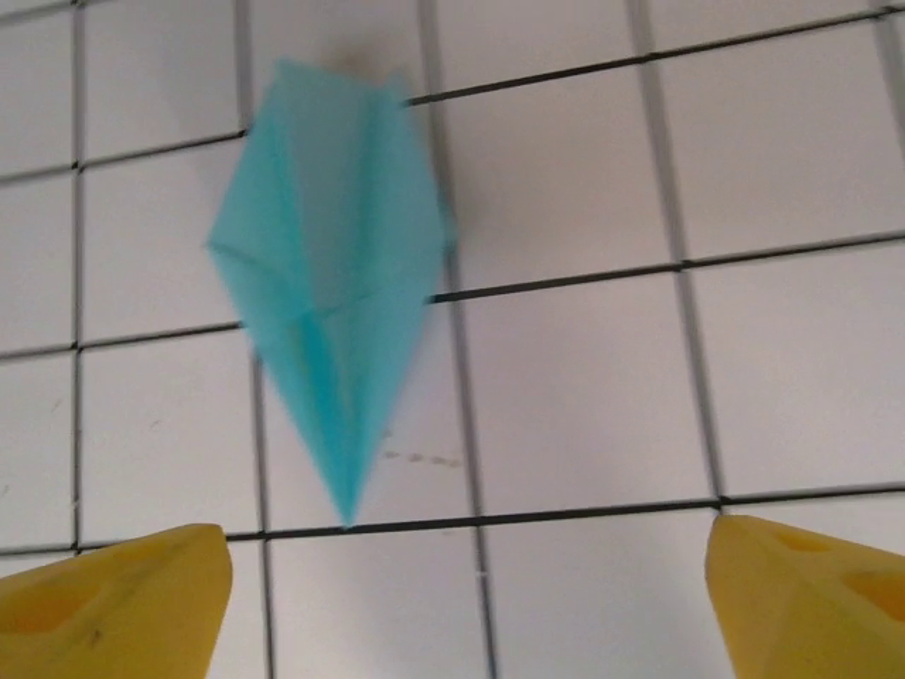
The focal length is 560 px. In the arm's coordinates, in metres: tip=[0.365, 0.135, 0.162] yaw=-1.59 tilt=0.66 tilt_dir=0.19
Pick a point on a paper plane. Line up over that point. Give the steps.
Paper plane: at (333, 318)
Where the gripper would land: (520, 487)
Offset right in the image ≈ -0.076 m
Offset up in the image ≈ 0.074 m
Image right, in the arm's axes = (cos(yaw), sin(yaw)) = (cos(-1.59), sin(-1.59)) = (-0.019, -1.000)
Image up, in the arm's axes = (-sin(yaw), cos(yaw)) = (1.000, -0.019)
Move = offset right × image right + offset up × image up = -0.076 × (-0.019, -1.000) + 0.074 × (1.000, -0.019) = (0.075, 0.075) m
Target = tip + move = (0.365, 0.135) + (0.075, 0.075) = (0.440, 0.210) m
Length of the move = √(0.075² + 0.075²) = 0.106 m
Already lined up (within 0.02 m)? 0.106 ≥ 0.02, so no
